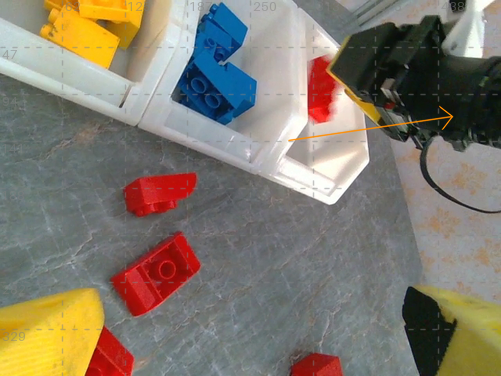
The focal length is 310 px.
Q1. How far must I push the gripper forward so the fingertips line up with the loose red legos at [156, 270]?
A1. Looks like 4 in.

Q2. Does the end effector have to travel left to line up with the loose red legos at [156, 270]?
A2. Yes.

